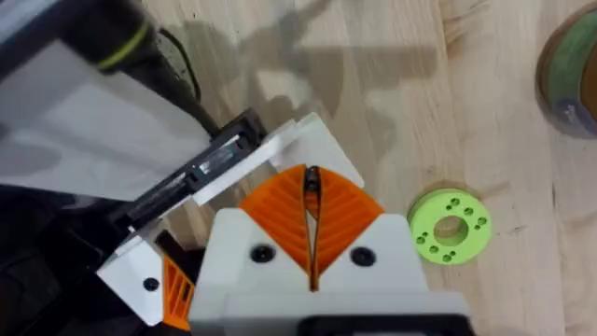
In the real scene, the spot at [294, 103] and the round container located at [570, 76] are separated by 24.2 cm, point to point.
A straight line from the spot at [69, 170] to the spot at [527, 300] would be 49.0 cm long.
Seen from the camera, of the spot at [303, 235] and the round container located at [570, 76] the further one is the round container located at [570, 76].
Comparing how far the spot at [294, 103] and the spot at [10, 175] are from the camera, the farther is the spot at [294, 103].
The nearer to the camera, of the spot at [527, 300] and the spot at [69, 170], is the spot at [69, 170].
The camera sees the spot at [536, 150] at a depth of 36.2 cm.
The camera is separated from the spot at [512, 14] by 32.5 cm.
